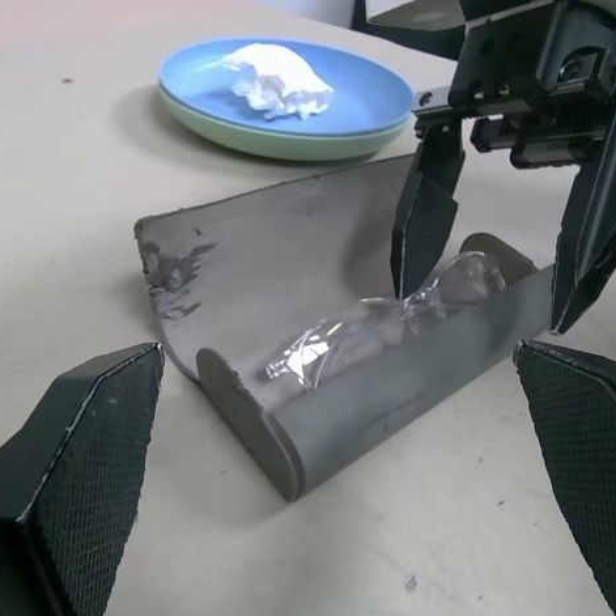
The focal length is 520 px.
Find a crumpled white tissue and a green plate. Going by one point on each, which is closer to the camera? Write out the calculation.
Crumpled white tissue: pixel (267, 79), depth ~ 34.8 cm
Green plate: pixel (268, 143), depth ~ 30.6 cm
Depths: 30.6 < 34.8
Closer: green plate
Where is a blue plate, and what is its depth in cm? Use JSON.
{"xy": [203, 72], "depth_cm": 39.9}
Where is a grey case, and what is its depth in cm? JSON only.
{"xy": [309, 326], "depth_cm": 20.4}
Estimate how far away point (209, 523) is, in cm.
14.3
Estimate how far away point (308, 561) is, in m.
0.139
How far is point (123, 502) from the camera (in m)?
0.081
